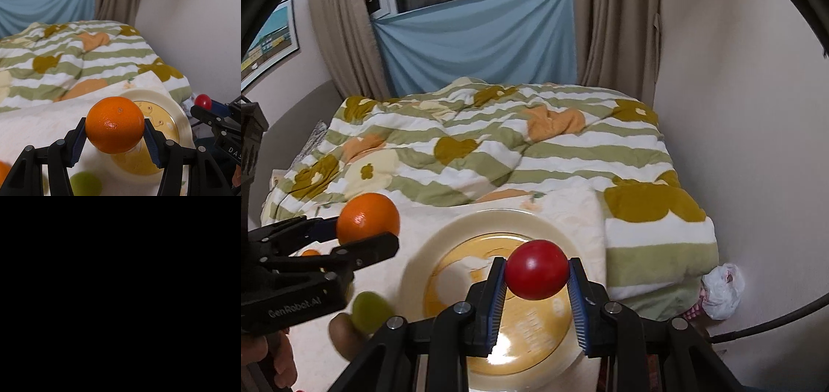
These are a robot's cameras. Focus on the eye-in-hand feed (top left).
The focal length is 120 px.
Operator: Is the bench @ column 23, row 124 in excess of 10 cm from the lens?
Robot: yes
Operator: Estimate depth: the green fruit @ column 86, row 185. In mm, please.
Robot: 121 mm
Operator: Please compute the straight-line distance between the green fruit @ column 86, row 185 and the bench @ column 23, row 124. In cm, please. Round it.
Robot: 19 cm
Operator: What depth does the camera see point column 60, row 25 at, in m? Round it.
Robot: 0.79 m
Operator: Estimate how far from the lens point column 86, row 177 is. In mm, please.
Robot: 131 mm
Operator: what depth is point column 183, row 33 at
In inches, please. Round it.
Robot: 24 in
